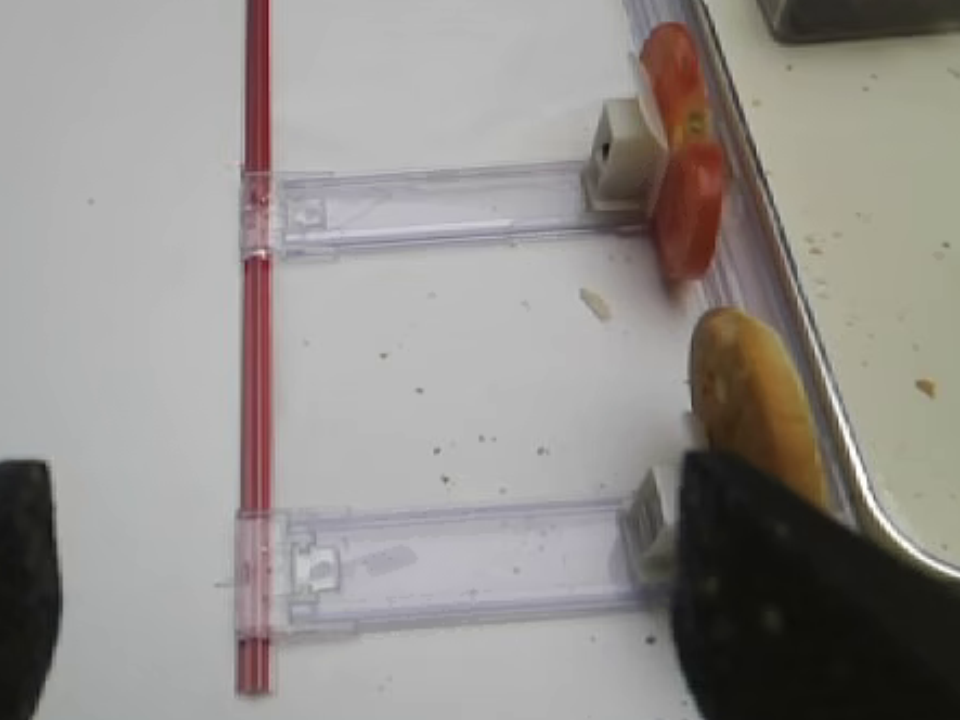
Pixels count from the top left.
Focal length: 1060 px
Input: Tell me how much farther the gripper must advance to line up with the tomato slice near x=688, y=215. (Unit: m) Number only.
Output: 0.227
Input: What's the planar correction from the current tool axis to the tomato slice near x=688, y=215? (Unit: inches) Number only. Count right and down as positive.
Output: [4.2, 1.4]
